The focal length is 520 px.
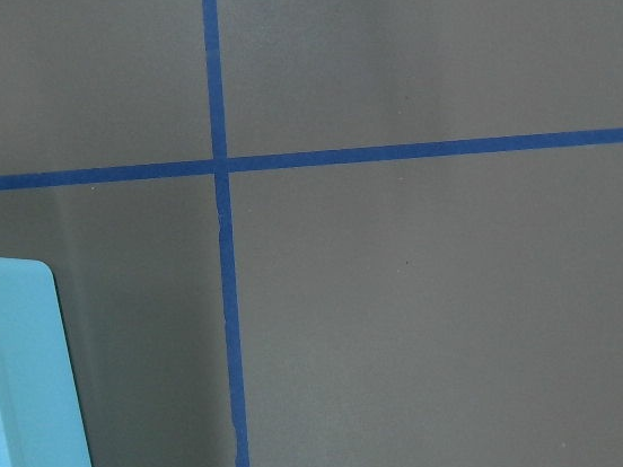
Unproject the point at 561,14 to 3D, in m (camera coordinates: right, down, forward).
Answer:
(0.180, -0.158, 0.376)

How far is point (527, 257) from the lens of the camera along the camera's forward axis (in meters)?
0.376

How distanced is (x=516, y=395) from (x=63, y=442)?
12.25 inches

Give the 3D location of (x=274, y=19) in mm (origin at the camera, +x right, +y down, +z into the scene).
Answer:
(-26, -153, 373)

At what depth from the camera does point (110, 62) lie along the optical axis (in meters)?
0.371

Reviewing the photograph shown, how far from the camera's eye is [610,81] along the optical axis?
0.377 meters

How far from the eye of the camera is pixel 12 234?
0.370 m

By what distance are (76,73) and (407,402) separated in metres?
0.334

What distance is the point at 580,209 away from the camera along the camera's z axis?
377mm

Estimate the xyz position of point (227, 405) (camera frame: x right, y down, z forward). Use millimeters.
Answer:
(-60, 124, 372)

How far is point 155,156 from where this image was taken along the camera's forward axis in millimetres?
372

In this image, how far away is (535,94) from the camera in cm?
37.6

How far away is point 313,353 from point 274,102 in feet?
0.599

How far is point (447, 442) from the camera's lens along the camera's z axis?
37.5 cm

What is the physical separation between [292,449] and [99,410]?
141 millimetres

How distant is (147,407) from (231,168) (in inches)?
7.16

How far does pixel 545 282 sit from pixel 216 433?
0.856ft

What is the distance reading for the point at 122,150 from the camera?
0.371 meters
